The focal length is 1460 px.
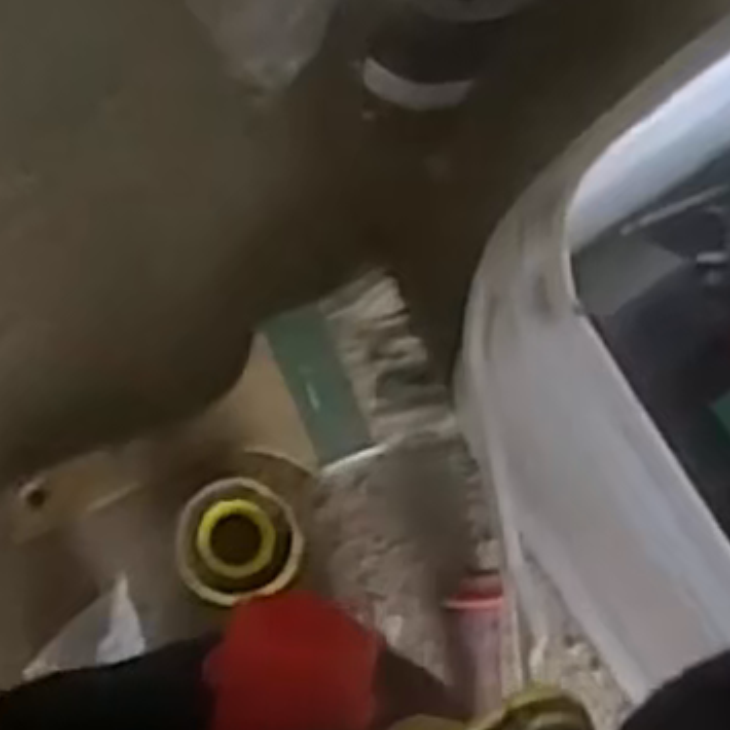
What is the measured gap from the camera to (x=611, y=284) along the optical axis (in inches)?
24.34

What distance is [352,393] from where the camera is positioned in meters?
0.640

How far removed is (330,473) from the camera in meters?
0.643

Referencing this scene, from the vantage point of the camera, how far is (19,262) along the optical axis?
64.2cm

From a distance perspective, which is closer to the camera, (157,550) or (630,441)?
(630,441)

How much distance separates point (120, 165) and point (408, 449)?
180 mm

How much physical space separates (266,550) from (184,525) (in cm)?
3.7

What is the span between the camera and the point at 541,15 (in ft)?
2.196

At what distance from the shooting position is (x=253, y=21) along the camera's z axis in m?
0.618

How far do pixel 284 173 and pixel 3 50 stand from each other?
0.457 feet

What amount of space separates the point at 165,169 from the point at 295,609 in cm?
43.7

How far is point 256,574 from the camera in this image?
0.616m

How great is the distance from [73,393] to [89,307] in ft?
0.129

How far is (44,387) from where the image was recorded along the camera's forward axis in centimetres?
63.0

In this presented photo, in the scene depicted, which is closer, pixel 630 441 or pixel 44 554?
pixel 630 441

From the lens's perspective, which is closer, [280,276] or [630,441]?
[630,441]

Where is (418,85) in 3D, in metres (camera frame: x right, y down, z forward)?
(0.022, -0.120, 0.637)

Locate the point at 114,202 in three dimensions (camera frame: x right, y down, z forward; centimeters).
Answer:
(-11.2, -7.2, 64.8)

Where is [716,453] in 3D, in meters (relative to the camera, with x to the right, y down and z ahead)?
(0.143, 0.036, 0.610)

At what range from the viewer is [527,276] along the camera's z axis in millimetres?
418

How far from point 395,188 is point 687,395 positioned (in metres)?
0.156
